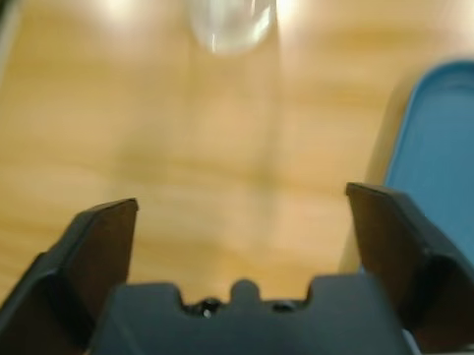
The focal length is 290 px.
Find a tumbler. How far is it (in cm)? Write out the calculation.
Pixel: (231, 9)
Endpoints: (187, 9), (274, 9)
Apparent span = 274 − 187 = 87 px
Physical span ≈ 7.0 cm
Distance from the camera = focal length × physical span ÷ apparent span = 290 × 7.0 ÷ 87 = 23.3 cm
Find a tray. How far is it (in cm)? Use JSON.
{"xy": [471, 191], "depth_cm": 17.8}
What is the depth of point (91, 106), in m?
0.234
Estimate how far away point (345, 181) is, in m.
0.193
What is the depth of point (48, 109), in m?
0.240
